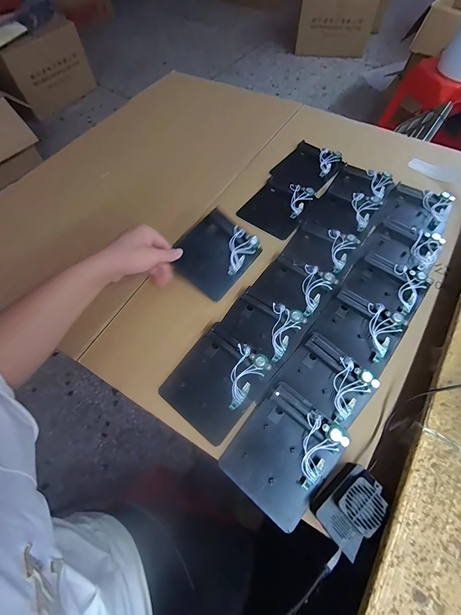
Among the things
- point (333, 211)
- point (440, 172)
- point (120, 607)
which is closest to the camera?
point (120, 607)

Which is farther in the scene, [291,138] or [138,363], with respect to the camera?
[291,138]

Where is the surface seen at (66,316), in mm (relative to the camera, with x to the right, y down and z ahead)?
(-221, 12, 381)

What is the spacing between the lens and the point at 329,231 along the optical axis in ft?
1.625

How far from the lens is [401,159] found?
621 mm

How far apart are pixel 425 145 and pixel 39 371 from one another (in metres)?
1.471

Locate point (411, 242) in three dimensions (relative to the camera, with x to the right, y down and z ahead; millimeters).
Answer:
(320, -114, 499)

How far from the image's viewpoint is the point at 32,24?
184.6 cm

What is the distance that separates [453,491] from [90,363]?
469 mm

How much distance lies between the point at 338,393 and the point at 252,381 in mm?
113

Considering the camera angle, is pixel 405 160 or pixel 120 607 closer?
pixel 120 607

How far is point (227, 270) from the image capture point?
0.463 meters

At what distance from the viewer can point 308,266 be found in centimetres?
45.3

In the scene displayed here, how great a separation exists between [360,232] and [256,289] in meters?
0.230

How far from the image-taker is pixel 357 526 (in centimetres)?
29.3

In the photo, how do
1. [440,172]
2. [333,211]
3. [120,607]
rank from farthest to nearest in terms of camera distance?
1. [440,172]
2. [333,211]
3. [120,607]

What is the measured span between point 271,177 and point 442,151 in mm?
358

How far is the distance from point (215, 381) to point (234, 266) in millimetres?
187

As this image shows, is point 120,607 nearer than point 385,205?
Yes

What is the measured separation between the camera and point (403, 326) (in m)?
0.402

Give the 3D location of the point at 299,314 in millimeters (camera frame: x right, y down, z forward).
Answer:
(99, 11, 406)

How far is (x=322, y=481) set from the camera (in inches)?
13.16

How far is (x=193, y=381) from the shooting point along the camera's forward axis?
39.5 centimetres
